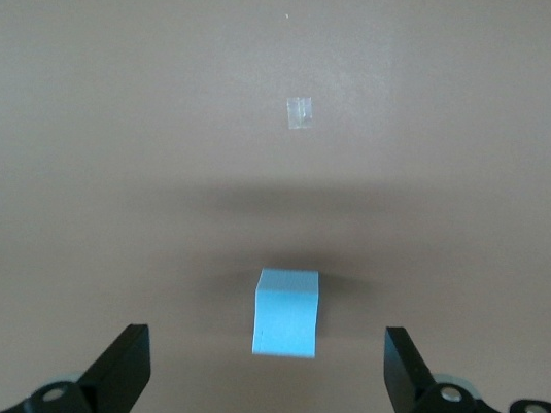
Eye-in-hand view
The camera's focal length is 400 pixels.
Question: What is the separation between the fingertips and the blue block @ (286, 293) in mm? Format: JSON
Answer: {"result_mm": 195}

